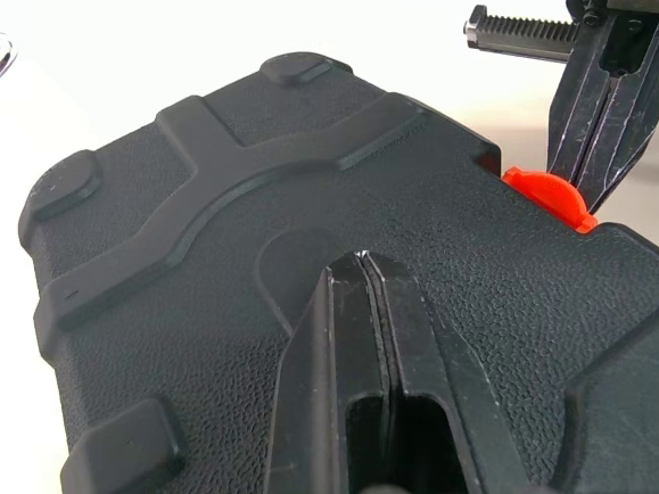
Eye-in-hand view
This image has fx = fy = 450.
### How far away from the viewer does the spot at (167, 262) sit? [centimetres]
Approx. 12.3 centimetres.

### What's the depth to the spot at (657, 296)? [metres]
Approx. 0.096 metres.

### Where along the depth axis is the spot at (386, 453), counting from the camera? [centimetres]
Approx. 6.0 centimetres.

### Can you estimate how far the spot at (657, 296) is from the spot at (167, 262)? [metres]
Approx. 0.118 metres.

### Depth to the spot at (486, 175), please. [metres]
Approx. 0.126 metres.

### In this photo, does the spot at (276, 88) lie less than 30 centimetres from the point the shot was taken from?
Yes.

